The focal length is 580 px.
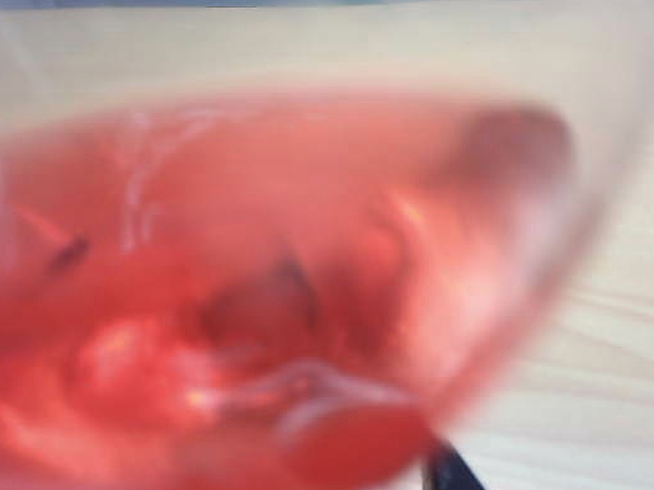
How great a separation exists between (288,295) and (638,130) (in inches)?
8.51

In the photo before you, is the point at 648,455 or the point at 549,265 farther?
the point at 549,265

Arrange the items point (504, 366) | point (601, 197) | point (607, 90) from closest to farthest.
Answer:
point (504, 366) < point (601, 197) < point (607, 90)

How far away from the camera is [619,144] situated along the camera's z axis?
0.297m

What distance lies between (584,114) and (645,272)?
146mm

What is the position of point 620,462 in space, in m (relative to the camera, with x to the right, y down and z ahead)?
(0.081, 0.060, 0.159)

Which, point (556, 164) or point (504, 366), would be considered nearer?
point (504, 366)

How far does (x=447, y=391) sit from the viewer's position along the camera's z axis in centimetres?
18.8

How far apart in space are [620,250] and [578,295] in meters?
0.034

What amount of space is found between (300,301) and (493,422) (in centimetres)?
8.1

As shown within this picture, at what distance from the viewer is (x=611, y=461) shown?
0.159 m

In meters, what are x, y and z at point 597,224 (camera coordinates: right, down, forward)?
(0.117, -0.009, 0.245)

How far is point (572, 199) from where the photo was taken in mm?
265

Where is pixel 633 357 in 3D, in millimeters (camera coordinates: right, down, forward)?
(100, 37, 187)

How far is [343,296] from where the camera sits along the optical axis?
0.715 feet

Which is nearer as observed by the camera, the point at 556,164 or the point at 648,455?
the point at 648,455

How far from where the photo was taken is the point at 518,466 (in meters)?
0.164

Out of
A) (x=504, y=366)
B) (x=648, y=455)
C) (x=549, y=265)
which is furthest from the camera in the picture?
(x=549, y=265)

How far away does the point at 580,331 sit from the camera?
0.199 meters

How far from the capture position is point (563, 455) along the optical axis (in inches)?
6.44

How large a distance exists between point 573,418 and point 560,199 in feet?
0.408

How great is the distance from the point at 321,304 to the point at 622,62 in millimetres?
300

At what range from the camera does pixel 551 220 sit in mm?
255
